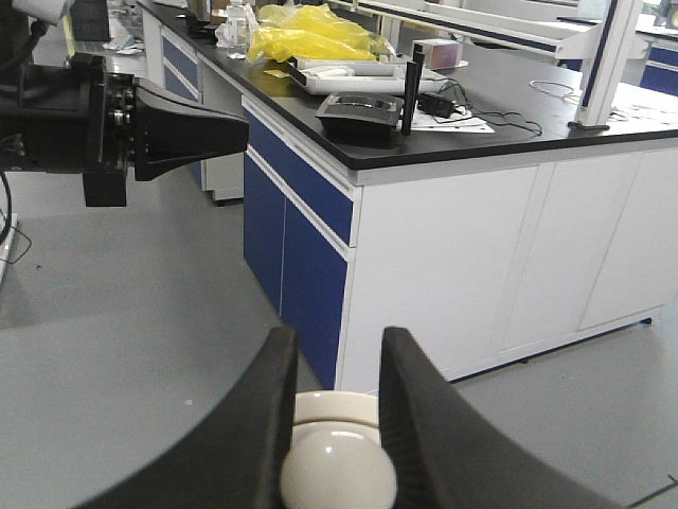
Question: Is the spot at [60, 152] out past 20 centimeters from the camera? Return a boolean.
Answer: True

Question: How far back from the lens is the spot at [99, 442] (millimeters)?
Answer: 1297 millimeters

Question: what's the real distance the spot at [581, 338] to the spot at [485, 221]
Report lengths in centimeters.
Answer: 76.6 centimeters

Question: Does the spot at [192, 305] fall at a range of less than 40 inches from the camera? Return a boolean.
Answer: False

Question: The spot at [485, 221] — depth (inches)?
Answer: 51.7 inches

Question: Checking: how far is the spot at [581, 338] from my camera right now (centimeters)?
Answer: 179.1 centimeters

